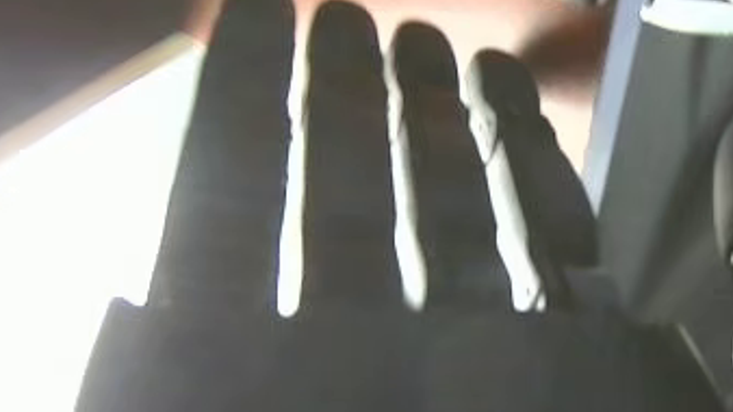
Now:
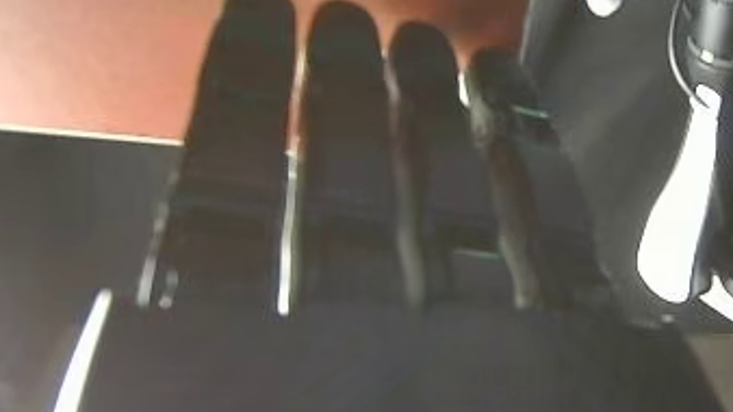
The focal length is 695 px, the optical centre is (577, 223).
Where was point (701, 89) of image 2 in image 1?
out of view
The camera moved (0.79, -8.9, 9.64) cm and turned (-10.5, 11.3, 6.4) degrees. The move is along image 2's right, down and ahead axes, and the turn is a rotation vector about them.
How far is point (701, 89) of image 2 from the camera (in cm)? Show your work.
Match in image 1: out of view, so can't triangulate
Estimated depth ≈ 47.5 cm
